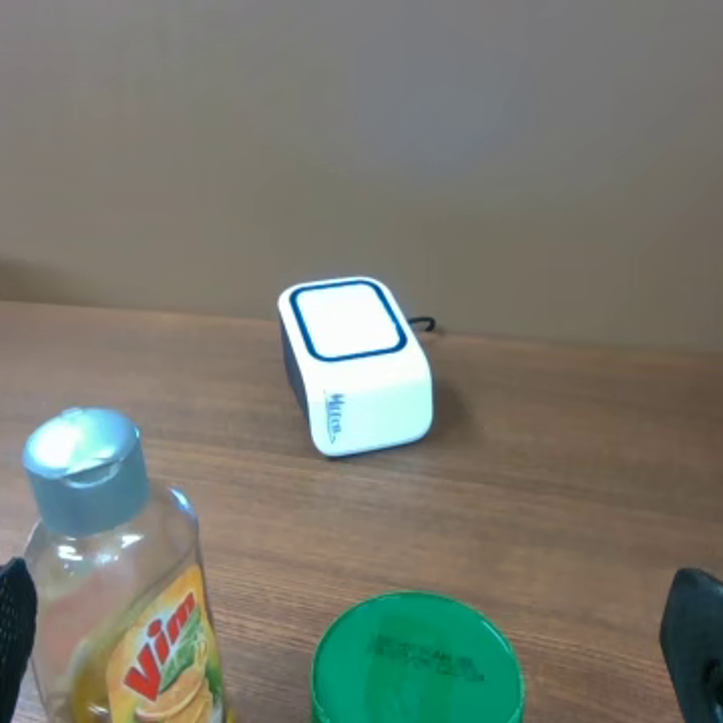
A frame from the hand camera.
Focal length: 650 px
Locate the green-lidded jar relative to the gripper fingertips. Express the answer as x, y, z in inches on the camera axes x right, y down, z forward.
(0.8, 2.4, 4.3)
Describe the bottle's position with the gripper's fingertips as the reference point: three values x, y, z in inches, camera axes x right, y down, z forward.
(-2.6, 2.2, 3.8)
